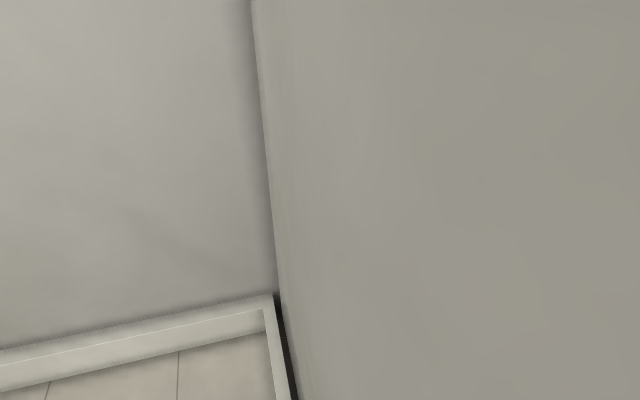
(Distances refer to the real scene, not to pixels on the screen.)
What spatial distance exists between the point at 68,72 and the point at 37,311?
55.4 cm

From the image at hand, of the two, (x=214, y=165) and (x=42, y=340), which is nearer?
(x=214, y=165)

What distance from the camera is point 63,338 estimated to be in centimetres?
77.6

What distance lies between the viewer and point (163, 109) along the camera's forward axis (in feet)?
1.605

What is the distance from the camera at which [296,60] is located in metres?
0.200

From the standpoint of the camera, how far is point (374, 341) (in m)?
0.135

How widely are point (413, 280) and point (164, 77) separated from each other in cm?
47.9

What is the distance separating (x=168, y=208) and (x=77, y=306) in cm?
34.7

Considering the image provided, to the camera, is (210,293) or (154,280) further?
(210,293)

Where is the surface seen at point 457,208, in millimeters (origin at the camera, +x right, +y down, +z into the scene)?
(28, 2, 67)

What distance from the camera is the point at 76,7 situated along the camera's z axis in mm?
386

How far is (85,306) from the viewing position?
730 millimetres

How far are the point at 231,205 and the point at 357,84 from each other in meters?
0.568

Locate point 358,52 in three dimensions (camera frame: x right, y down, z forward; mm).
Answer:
(12, -46, 104)

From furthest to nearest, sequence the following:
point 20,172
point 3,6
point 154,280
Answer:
point 154,280 > point 20,172 > point 3,6

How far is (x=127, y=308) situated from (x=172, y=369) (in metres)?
0.205

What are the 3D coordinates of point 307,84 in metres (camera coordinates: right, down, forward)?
(-0.007, -0.062, 0.181)

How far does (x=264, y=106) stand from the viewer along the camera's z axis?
462 mm

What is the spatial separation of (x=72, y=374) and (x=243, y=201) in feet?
2.142

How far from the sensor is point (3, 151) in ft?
1.546

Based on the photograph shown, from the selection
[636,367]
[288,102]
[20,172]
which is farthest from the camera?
[20,172]

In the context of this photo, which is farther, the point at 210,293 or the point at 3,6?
the point at 210,293

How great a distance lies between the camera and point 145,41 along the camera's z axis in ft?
1.398
